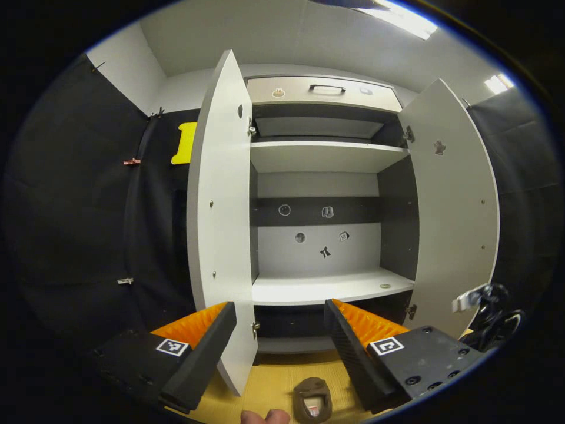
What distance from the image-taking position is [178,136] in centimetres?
94.1

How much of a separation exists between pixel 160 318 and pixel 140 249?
1.570ft

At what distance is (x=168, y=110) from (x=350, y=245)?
1451 millimetres

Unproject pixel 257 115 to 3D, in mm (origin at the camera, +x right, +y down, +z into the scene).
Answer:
(-81, -366, 546)

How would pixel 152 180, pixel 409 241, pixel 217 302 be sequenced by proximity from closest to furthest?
pixel 217 302
pixel 409 241
pixel 152 180

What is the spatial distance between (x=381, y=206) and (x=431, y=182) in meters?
0.33

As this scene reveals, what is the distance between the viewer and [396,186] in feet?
1.85

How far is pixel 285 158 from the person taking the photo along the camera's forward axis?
1.929ft

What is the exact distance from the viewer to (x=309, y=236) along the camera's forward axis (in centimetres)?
71.7

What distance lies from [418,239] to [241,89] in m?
0.65

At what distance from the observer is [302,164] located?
0.65 m

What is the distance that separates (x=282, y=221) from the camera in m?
0.72

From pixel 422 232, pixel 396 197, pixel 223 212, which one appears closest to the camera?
pixel 223 212

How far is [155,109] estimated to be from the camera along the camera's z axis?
0.92 meters

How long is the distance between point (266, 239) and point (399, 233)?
49.4 cm

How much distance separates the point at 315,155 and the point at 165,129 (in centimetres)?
99.9

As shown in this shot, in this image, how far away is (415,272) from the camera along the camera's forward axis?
17.24 inches

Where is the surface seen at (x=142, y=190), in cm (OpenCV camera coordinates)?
(-77.7, -13.9, 82.8)

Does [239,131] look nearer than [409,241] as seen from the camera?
Yes

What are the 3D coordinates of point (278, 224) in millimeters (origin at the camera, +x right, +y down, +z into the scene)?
(-15, 53, 722)

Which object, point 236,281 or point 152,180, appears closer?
point 236,281

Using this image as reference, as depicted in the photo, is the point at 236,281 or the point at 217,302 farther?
the point at 236,281

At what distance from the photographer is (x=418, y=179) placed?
0.42 m
